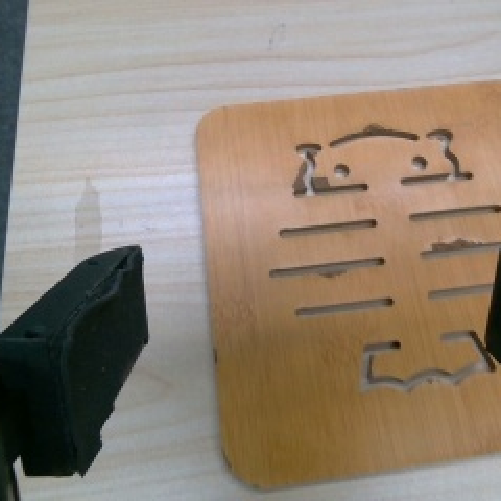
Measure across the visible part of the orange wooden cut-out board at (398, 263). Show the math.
Actual size ~ 14.3 cm
Opposite edges: (382, 93), (417, 463)
Size in pixels = sqrt((417 - 382)**2 + (463 - 93)**2) = 372 px
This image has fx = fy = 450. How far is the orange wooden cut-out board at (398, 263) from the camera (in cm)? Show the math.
Depth = focal length * actual size / size in pixels = 450 * 14.3 / 372 = 17.3 cm
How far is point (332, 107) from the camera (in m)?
0.190
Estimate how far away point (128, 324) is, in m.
0.087
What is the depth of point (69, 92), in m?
0.191
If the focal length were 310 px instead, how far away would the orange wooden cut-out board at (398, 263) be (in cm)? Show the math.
Depth = focal length * actual size / size in pixels = 310 * 14.3 / 372 = 11.9 cm
